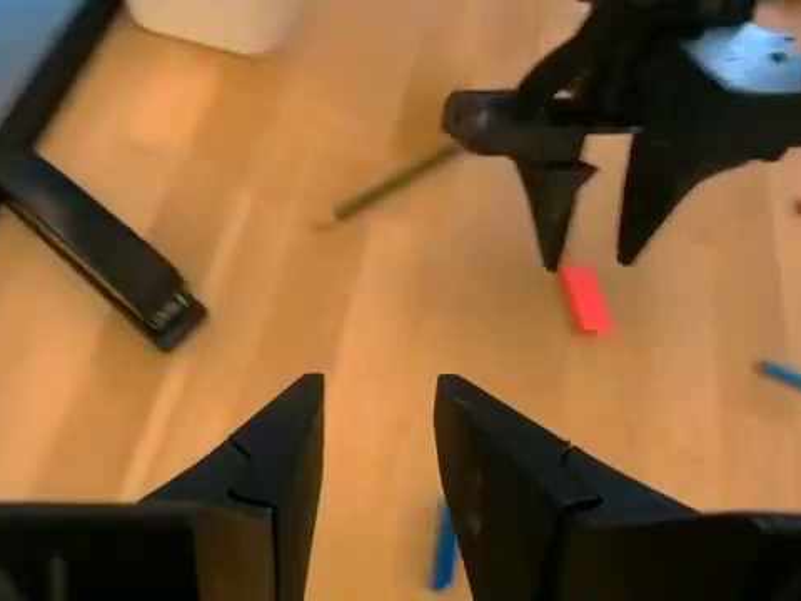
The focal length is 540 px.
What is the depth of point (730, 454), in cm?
31.8
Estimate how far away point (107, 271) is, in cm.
28.6
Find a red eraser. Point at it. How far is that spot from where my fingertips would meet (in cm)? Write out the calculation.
Where the fingertips would meet: at (385, 400), depth ≈ 11.0 cm
Red eraser: at (588, 306), depth ≈ 34.8 cm
Ahead = object depth − fingertip depth = 34.8 − 11.0 = 23.8 cm
Right of the fingertips ≈ 15.3 cm
Down from the fingertips ≈ -1.9 cm
Distance = √(ahead² + right² + down²) = √(23.8² + 15.3² + (-1.9)²) = 28.4 cm
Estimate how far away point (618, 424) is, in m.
0.322
